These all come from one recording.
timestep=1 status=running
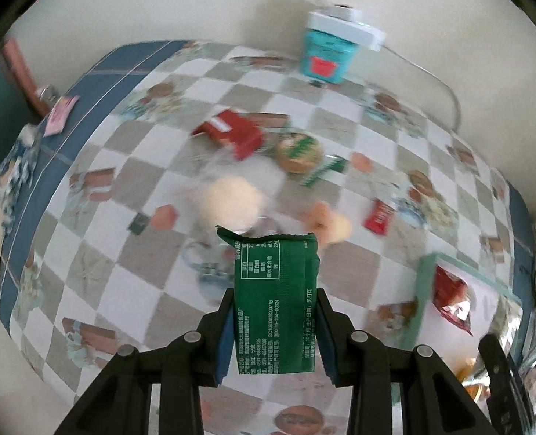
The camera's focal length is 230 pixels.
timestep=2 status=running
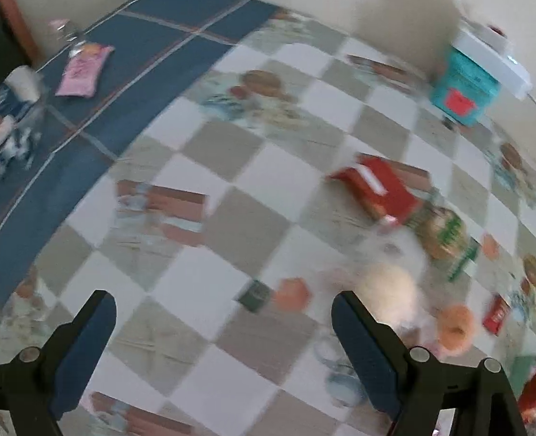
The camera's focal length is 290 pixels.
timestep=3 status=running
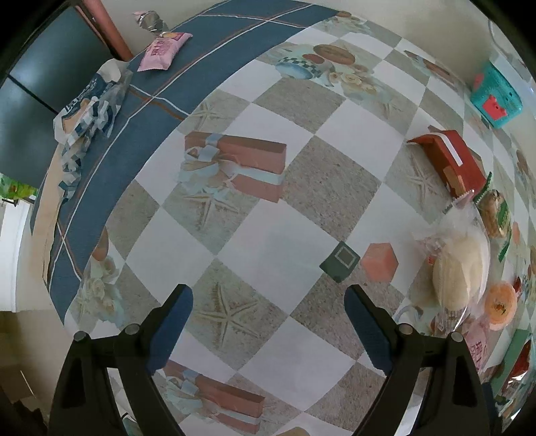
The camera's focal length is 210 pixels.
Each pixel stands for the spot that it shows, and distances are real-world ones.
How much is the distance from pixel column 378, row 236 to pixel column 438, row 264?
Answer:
5.9 cm
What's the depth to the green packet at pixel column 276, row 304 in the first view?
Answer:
9.6 cm
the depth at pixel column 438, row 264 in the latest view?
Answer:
11.6 cm
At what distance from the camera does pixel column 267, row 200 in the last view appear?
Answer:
14.6 cm
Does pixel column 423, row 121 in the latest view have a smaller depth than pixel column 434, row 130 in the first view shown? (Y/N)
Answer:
Y
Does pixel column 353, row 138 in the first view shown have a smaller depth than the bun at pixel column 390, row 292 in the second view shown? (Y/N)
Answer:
N
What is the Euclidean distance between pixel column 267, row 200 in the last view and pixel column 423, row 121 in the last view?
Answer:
18.6 cm
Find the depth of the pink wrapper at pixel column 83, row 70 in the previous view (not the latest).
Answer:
27.6 cm
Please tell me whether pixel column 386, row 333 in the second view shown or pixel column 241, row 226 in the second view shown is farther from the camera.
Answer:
Pixel column 241, row 226 in the second view shown
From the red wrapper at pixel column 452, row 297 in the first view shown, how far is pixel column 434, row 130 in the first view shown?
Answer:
32.0 cm
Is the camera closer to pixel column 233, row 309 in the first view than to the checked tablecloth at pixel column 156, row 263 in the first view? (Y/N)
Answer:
Y
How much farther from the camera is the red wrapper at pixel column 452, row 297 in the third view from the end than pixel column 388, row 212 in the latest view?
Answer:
2.5 cm
